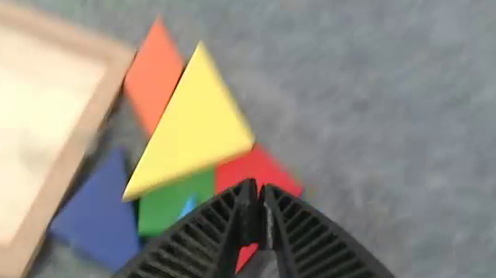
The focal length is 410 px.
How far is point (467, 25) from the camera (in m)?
0.342
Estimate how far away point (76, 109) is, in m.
0.207
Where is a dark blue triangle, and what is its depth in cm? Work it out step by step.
Position in the image: (97, 212)
Endpoints: (80, 186), (137, 229)
Size in pixels = √((137 − 80)² + (229 − 186)²) = 71 px
True size ≈ 3.2 cm
Depth = focal length × true size ÷ size in pixels = 410 × 3.2 ÷ 71 = 18.5 cm
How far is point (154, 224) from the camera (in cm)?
19.0
